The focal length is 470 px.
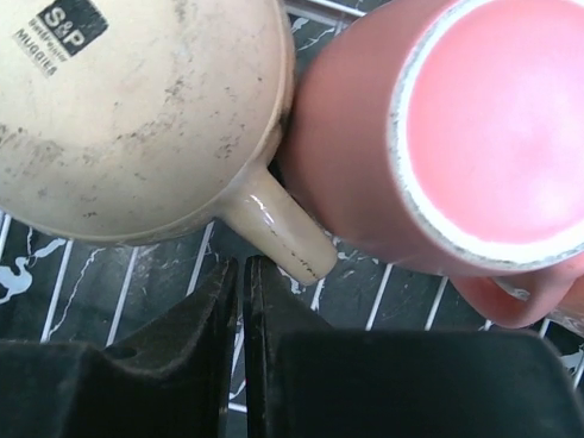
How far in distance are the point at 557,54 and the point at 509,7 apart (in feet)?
0.045

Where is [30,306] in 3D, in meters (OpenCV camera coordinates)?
(-0.131, 0.044, 0.227)

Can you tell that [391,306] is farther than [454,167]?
Yes

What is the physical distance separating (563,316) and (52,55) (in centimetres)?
16.1

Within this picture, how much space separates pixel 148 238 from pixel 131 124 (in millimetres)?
34

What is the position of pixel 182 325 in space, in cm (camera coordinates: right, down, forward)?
(-2.1, 2.1, 9.0)

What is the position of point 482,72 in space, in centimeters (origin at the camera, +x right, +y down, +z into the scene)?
(3.7, -2.9, 9.2)

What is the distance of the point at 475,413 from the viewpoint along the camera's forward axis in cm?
4.1

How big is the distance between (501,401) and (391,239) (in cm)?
7.0

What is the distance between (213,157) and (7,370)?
76mm

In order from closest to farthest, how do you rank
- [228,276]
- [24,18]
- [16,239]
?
[24,18]
[228,276]
[16,239]

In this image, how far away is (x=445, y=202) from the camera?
0.096 metres

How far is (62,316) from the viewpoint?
0.229 m

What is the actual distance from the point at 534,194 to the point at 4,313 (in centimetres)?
23.8

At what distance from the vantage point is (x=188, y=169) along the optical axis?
0.352 feet

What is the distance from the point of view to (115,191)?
10.3 cm

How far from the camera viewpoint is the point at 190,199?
0.113 m

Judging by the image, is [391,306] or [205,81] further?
[391,306]

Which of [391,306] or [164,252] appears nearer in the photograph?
[164,252]

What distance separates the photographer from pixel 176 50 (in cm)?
9.6

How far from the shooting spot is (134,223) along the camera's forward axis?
4.37 inches

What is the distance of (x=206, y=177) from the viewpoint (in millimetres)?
112

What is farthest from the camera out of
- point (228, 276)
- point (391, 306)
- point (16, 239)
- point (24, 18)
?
point (391, 306)
